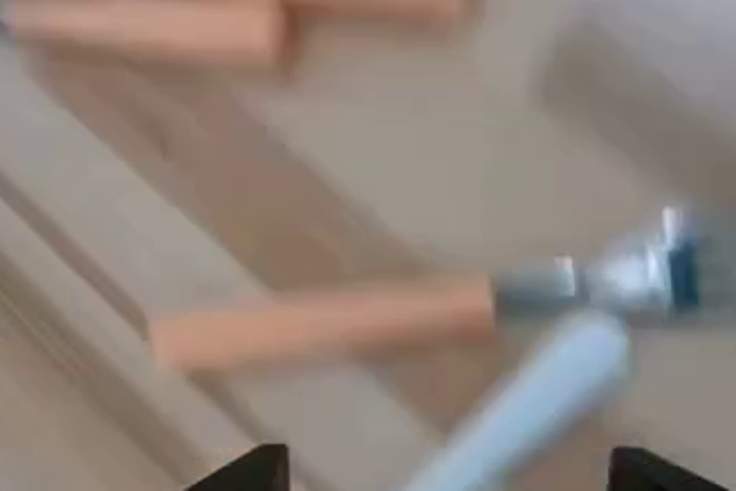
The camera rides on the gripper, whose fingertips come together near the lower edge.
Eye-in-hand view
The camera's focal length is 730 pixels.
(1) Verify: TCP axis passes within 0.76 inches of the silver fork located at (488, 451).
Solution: no
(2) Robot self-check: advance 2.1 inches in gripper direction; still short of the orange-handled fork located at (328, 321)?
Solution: yes
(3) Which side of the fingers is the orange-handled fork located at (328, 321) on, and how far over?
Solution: left: 1.1 inches
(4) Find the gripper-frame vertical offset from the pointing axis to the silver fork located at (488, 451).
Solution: down: 1.6 inches
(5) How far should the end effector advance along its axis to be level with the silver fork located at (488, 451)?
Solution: 3.3 inches
